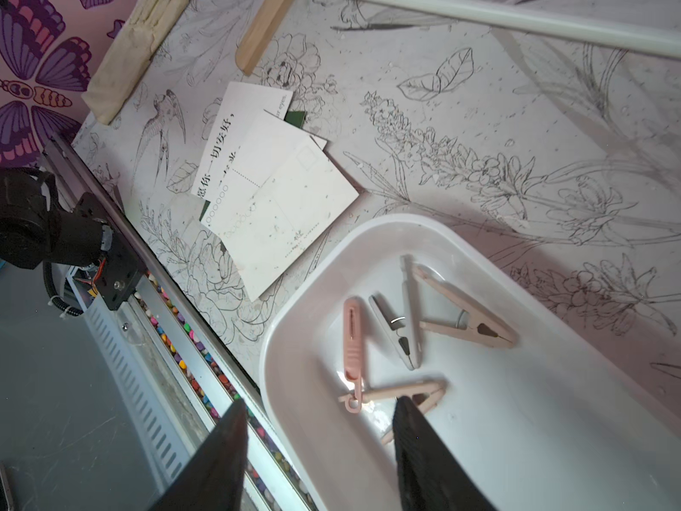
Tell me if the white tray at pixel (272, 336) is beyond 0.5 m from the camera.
no
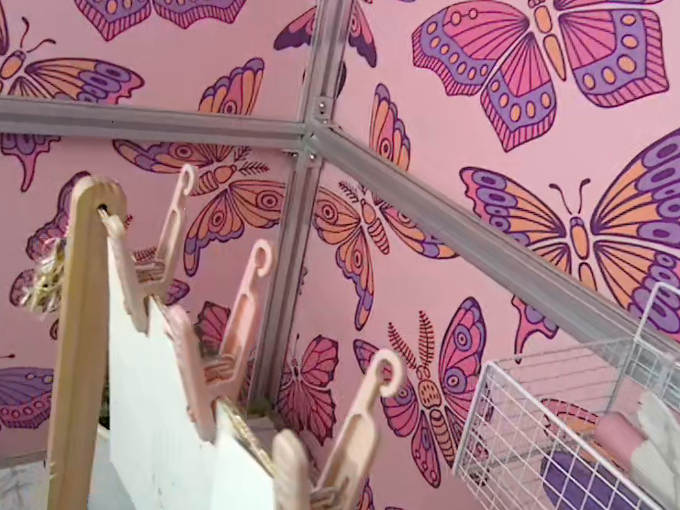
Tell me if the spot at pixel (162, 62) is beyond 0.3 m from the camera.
yes
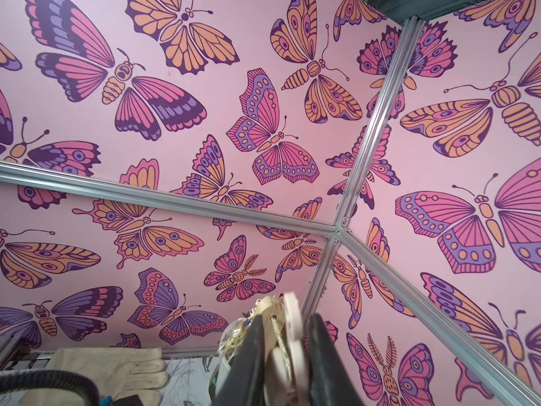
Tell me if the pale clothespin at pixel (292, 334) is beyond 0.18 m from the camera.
no
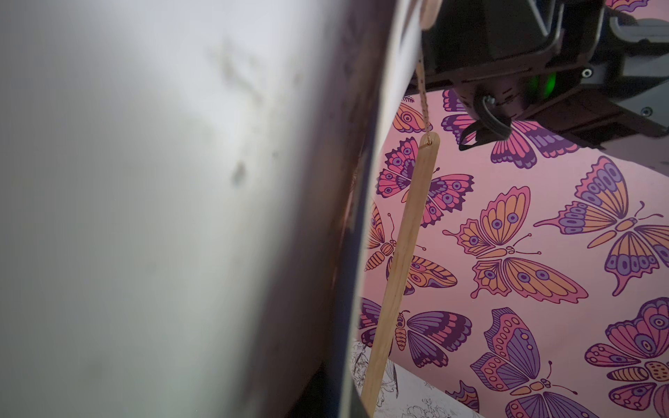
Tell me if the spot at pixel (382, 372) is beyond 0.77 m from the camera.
no
